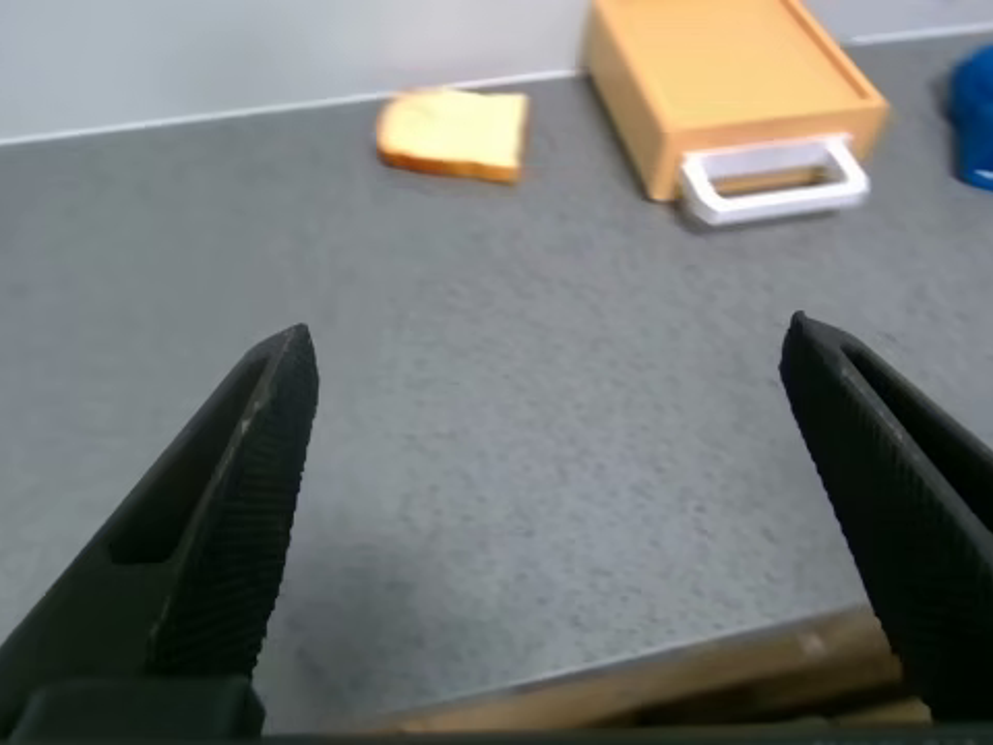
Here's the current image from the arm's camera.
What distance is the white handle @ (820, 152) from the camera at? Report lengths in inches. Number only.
22.3
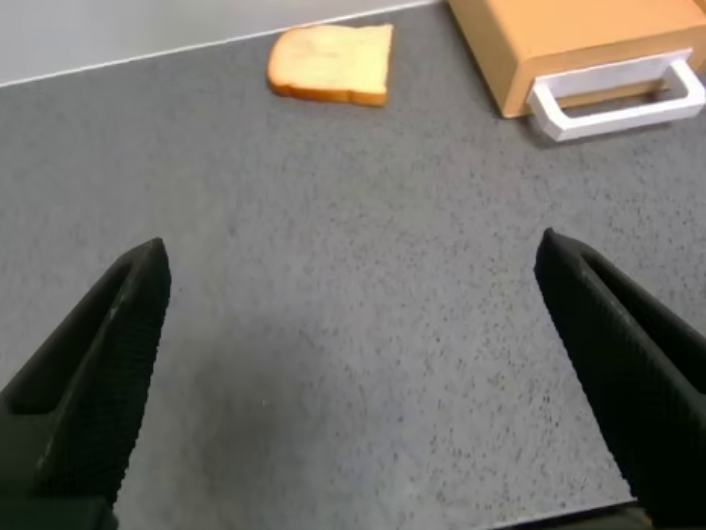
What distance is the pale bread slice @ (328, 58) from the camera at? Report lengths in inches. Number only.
20.8
